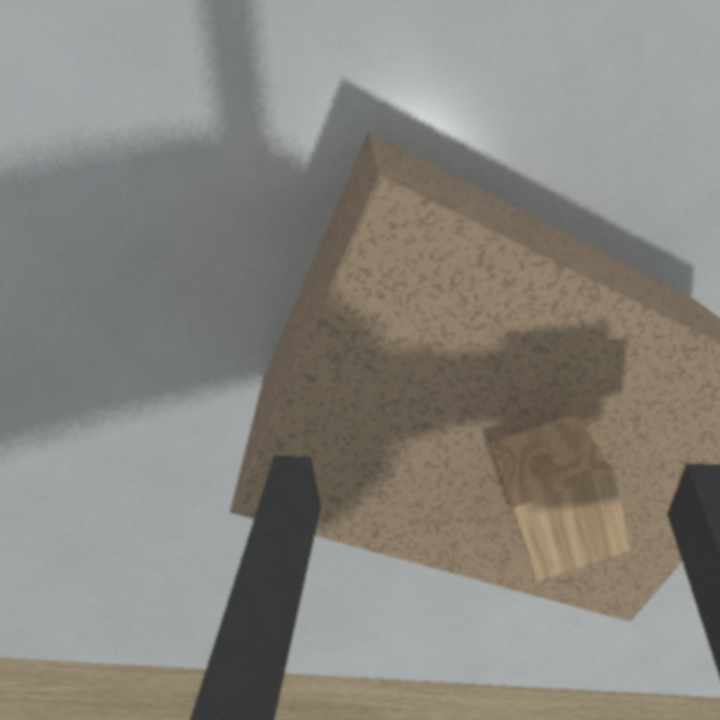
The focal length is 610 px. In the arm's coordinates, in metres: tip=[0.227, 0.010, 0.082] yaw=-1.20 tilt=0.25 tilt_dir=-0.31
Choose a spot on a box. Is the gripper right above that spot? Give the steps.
Box: pixel (493, 364)
Spot straight below the gripper: (466, 400)
Gap right in the picture ≈ 0.008 m
Gap up in the picture ≈ 0.011 m
Picture right, in the arm's axes = (cos(yaw), sin(yaw)) = (cos(-1.20), sin(-1.20)) = (0.362, -0.932)
Picture up, in the arm's axes = (-sin(yaw), cos(yaw)) = (0.932, 0.362)
Move = gap right × picture right + gap up × picture up = 0.008 × (0.362, -0.932) + 0.011 × (0.932, 0.362) = (0.013, -0.003) m
Goal = tip + move = (0.227, 0.010) + (0.013, -0.003) = (0.240, 0.007) m
Distance to move = √(0.013² + (-0.003)²) = 0.013 m
Lined up (within 0.02 m)? 0.013 < 0.02, so yes
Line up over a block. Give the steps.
Block: pixel (562, 497)
Spot straight below the gripper: (466, 400)
Gap right in the picture ≈ 0.020 m
Gap up in the picture ≈ -0.013 m
Picture right, in the arm's axes = (cos(yaw), sin(yaw)) = (cos(-1.20), sin(-1.20)) = (0.362, -0.932)
Picture up, in the arm's axes = (-sin(yaw), cos(yaw)) = (0.932, 0.362)
Move = gap right × picture right + gap up × picture up = 0.020 × (0.362, -0.932) + (-0.013) × (0.932, 0.362) = (-0.005, -0.023) m
Goal = tip + move = (0.227, 0.010) + (-0.005, -0.023) = (0.222, -0.013) m
Distance to move = √((-0.005)² + (-0.023)²) = 0.024 m
Lined up before moving (within 0.02 m)? 0.024 ≥ 0.02, so no
